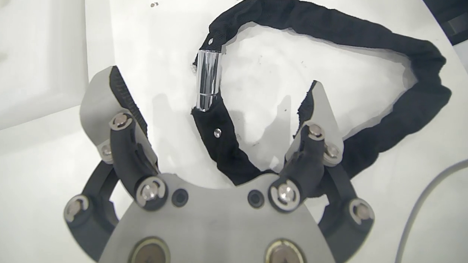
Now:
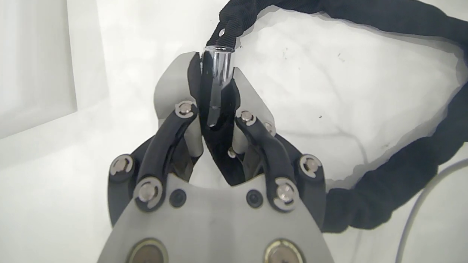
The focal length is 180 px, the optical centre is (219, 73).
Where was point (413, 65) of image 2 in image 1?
[364, 71]
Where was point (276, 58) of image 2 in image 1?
[253, 63]
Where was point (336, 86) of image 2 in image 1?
[299, 86]
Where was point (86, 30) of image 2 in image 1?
[101, 36]
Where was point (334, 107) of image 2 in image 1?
[297, 102]
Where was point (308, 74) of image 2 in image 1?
[277, 76]
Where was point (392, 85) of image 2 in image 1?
[345, 86]
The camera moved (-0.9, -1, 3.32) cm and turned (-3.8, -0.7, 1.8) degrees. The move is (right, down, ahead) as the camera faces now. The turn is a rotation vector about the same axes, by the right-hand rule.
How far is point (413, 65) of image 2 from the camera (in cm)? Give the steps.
In image 1: (364, 71)
Lens distortion: too large to triangulate
Depth ≈ 11.9 cm
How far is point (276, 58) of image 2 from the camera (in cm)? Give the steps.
In image 1: (253, 63)
Lens distortion: small
With the camera's turn undone = (253, 63) rotated by (3.8, 0.7, -1.8) degrees = (255, 50)
Disparity in x = 255 − 276 = -21 px
Pixels from centre = 255 − 219 = 36 px
Depth = (focal length × move right − pixels from centre × move ahead) / disparity = (180 × (-0.9) − 36 × 3.32) / (-21) = (-162 − 119.52) / (-21) = -281.52 / (-21) = 13.4 cm
